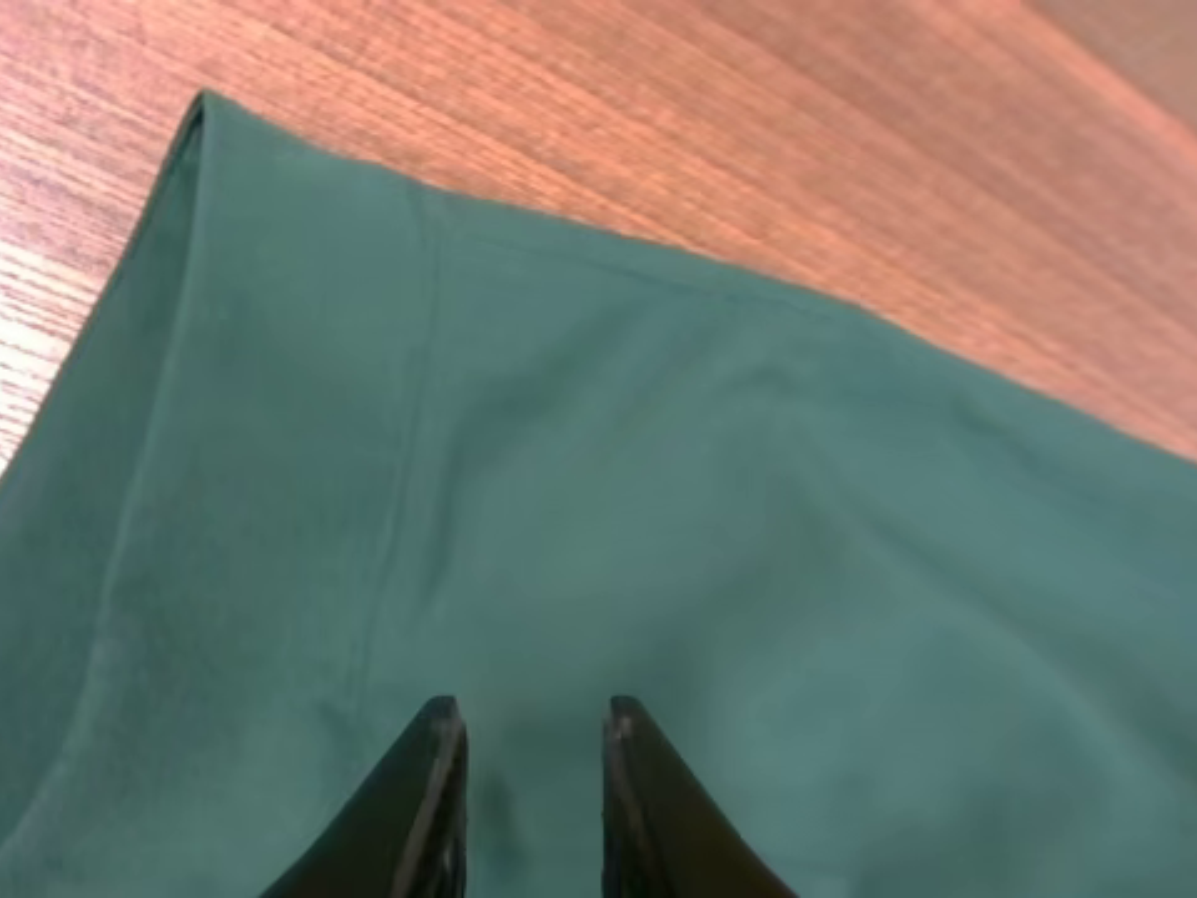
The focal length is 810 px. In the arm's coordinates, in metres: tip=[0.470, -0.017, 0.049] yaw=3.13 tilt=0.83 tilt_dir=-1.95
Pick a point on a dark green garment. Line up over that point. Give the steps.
Dark green garment: at (460, 450)
Where the gripper would land: (424, 725)
Offset right in the picture ≈ 0.003 m
Offset up in the picture ≈ 0.051 m
Picture right, in the arm's axes = (cos(yaw), sin(yaw)) = (cos(3.13), sin(3.13)) = (-1.000, 0.012)
Picture up, in the arm's axes = (-sin(yaw), cos(yaw)) = (-0.012, -1.000)
Move = offset right · picture right + offset up · picture up = 0.003 · (-1.000, 0.012) + 0.051 · (-0.012, -1.000) = (-0.004, -0.051) m
Target = tip + move = (0.470, -0.017) + (-0.004, -0.051) = (0.466, -0.068) m
Length of the move = √((-0.004)² + (-0.051)²) = 0.051 m
Lined up to begin with (within 0.02 m)? 0.051 ≥ 0.02, so no
